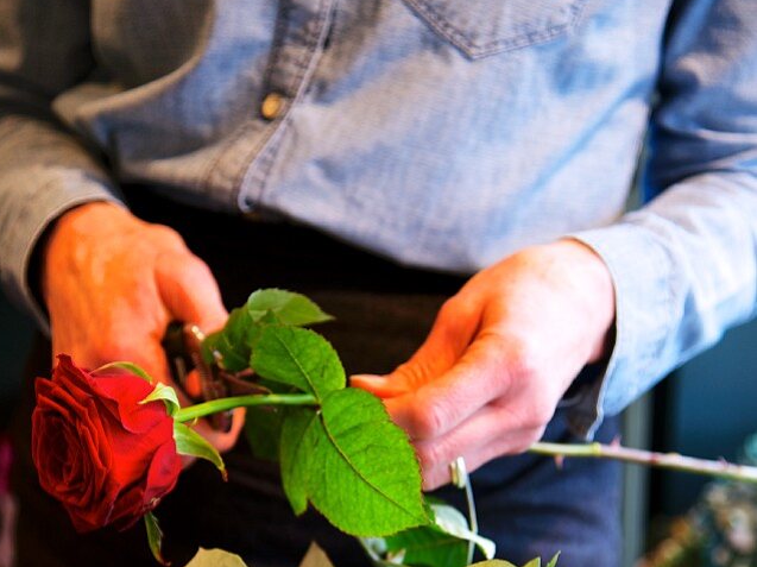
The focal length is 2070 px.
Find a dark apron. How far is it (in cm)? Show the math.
Pixel: (260, 510)
Opposite edges: (14, 478), (616, 484)
Size in the image = √((616 − 14)² + (484 − 478)²) = 602 px
Physical size ≈ 35.5 cm
Depth = focal length × physical size ÷ size in the image = 2070 × 35.5 ÷ 602 = 122.1 cm
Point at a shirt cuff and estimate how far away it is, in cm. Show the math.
Pixel: (631, 325)
Opposite edges: (592, 436), (642, 227)
Size in the image = √((642 − 592)² + (436 − 227)²) = 215 px
Physical size ≈ 11.7 cm
Depth = focal length × physical size ÷ size in the image = 2070 × 11.7 ÷ 215 = 112.6 cm
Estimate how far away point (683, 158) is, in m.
1.244
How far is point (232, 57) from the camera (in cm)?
118.6
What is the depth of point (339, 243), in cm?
120.6
